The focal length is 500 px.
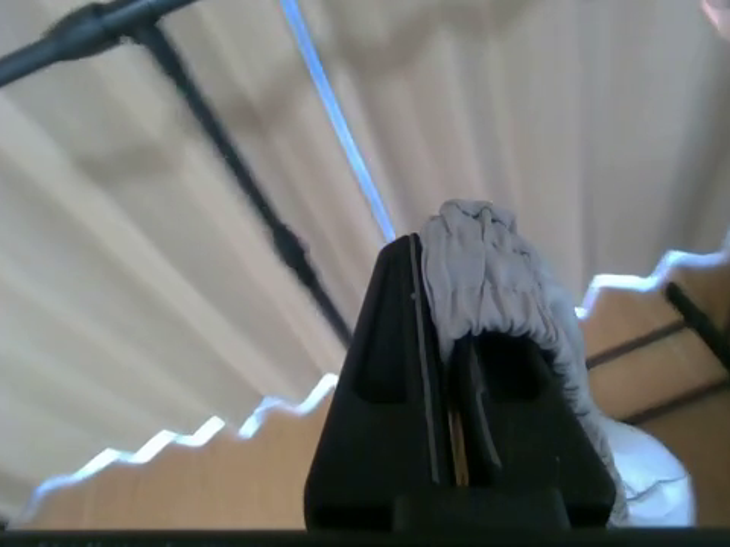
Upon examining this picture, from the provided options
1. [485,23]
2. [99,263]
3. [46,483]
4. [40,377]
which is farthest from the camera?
[46,483]

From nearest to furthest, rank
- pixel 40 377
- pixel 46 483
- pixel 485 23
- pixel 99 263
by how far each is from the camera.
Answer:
pixel 485 23
pixel 99 263
pixel 40 377
pixel 46 483

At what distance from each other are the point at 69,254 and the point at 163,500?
0.83m

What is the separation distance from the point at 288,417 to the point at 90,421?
50.7cm

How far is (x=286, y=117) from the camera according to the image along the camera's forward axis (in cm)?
77.6

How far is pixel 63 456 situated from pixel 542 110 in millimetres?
1523

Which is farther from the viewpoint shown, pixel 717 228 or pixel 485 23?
pixel 717 228

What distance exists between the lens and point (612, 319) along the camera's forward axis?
1.25 m

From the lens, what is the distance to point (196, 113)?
44.5cm

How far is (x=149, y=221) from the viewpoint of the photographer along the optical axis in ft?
2.79

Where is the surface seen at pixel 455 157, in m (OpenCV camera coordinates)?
(0.157, -0.206, 0.870)

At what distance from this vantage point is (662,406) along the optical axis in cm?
108.6

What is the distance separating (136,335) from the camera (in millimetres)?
1087

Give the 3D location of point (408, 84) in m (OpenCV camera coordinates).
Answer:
(0.067, -0.298, 0.778)

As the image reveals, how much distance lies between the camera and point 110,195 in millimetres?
797

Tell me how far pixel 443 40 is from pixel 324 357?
0.82 meters

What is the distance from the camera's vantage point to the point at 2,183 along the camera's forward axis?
788 mm

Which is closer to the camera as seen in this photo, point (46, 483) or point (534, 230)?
point (534, 230)

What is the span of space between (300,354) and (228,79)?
2.374ft

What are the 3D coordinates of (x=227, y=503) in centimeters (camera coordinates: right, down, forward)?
(-36.6, 61.1, 133.1)

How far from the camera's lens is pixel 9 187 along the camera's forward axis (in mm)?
796

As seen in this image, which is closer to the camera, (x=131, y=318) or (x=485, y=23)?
(x=485, y=23)

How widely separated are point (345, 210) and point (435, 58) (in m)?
0.31
